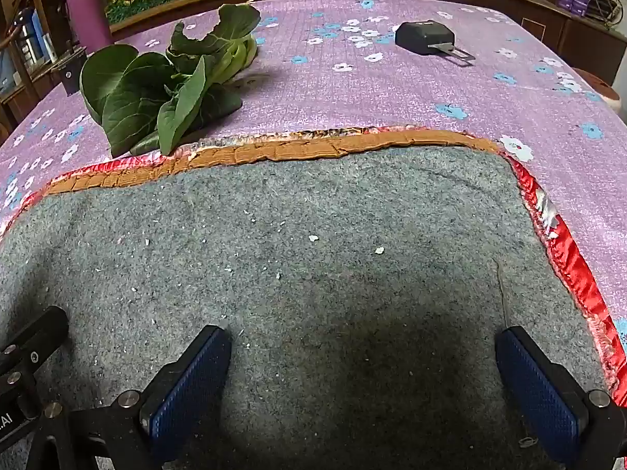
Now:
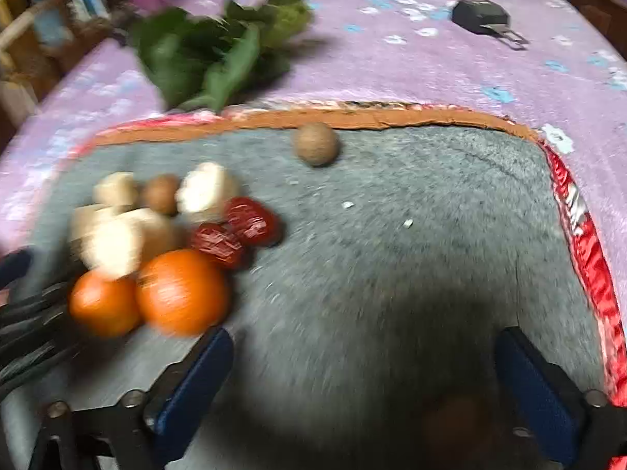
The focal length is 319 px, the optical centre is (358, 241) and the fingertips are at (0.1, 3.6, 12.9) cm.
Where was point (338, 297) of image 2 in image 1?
[317, 338]
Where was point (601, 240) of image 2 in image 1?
[576, 240]
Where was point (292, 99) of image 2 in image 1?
[245, 134]
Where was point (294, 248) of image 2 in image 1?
[262, 290]
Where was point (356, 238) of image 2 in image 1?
[327, 272]
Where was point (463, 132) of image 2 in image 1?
[424, 151]
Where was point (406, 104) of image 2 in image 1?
[363, 129]
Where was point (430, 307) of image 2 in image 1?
[416, 335]
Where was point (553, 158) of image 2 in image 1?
[517, 167]
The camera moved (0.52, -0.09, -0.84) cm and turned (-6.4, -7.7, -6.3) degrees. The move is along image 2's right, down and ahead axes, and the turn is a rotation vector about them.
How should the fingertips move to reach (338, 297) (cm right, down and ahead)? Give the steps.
Match in image 1: (317, 338)
Lens distortion: too large to triangulate
Depth ≈ 12.8 cm
Right of the camera = (x − centre x) × depth ÷ focal length = (338 − 358) × 12.8 ÷ 319 = -0.8 cm
Down from the camera = (y − centre y) × depth ÷ focal length = (297 − 241) × 12.8 ÷ 319 = 2.2 cm
Offset = (right, down, depth) − fingertips = (-0.8, 2.2, 12.8) − (0.1, 3.6, 12.9) = (-0.9, -1.4, -0.1) cm
If I closed now, would that point be between the fingertips? maybe
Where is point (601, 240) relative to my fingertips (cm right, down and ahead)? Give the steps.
Match in image 1: (576, 240)
Lens distortion: too large to triangulate
Depth ≈ 13.3 cm
Right of the camera ≈ 12.9 cm
Down from the camera ≈ -0.1 cm
Offset = (right, down, depth) − fingertips = (12.9, -0.1, 13.3) − (0.1, 3.6, 12.9) = (12.8, -3.7, 0.4) cm
If I closed now, would that point be between the fingertips? no
